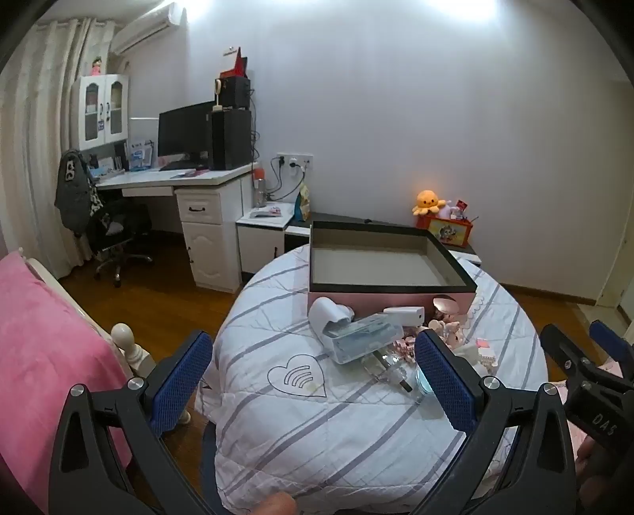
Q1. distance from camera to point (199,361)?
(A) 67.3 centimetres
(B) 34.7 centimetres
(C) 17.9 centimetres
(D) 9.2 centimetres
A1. D

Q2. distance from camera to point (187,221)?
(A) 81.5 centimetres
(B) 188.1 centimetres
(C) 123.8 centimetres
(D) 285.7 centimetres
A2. C

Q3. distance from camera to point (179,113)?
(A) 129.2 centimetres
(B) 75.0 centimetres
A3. A

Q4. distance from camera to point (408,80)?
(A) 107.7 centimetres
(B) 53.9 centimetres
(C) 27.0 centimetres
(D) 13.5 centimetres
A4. A

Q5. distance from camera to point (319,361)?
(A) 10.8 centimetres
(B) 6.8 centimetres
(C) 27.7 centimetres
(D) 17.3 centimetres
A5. C

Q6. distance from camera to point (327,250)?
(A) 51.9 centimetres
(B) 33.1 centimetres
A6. A

